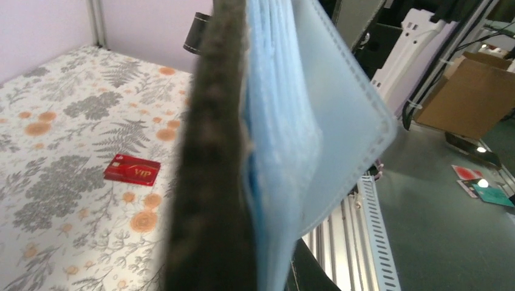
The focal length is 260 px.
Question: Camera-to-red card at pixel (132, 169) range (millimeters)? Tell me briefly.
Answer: 485 mm or so.

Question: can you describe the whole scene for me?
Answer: a blurry dark shape and a light blue, fabric-like item fill the middle of the view, close to the camera. on the left there's a pale surface with a floral and leaf pattern and a red card marked vip lying on it. on the right you can see a grey floor, a cardboard box and a few small colourful items in the background.

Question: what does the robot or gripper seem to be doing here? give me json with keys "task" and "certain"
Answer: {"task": "handling a light blue, thin, fabric-like item above a patterned surface", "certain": false}

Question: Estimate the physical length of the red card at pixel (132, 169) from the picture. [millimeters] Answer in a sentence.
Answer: It measures roughly 89 mm.

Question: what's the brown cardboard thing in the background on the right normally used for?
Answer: it's a box, normally used for storing or shipping things.

